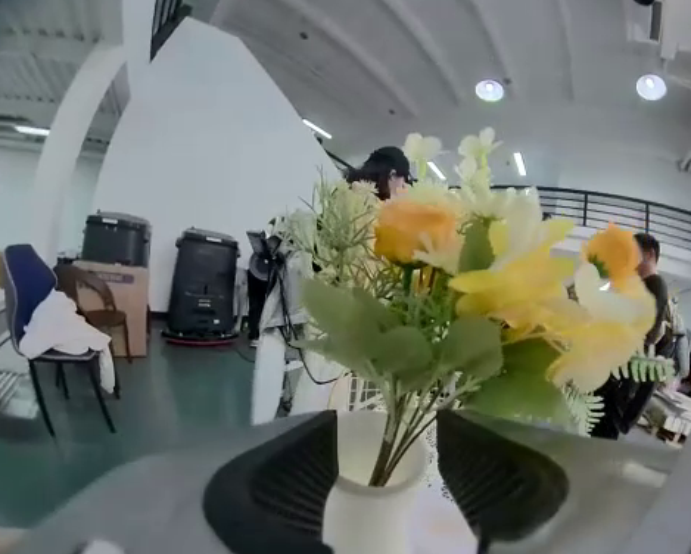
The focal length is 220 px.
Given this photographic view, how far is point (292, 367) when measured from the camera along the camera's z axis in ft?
6.125

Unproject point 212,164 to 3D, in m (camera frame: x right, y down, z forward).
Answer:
(-1.561, -1.316, 2.379)

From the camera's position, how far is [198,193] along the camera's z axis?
233.4cm

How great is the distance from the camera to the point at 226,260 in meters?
1.999

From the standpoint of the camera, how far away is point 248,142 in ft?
8.489

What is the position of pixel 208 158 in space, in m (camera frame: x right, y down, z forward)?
(-1.600, -1.372, 2.329)

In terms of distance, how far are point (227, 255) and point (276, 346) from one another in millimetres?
1595

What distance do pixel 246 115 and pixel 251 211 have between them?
122.7cm

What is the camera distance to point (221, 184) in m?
2.494

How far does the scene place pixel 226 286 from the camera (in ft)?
6.696

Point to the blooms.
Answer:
[486, 274]

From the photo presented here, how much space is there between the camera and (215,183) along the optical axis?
2441mm

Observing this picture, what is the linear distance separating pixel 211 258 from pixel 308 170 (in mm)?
2025

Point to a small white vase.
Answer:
(370, 526)

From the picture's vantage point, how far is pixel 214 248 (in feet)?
6.230
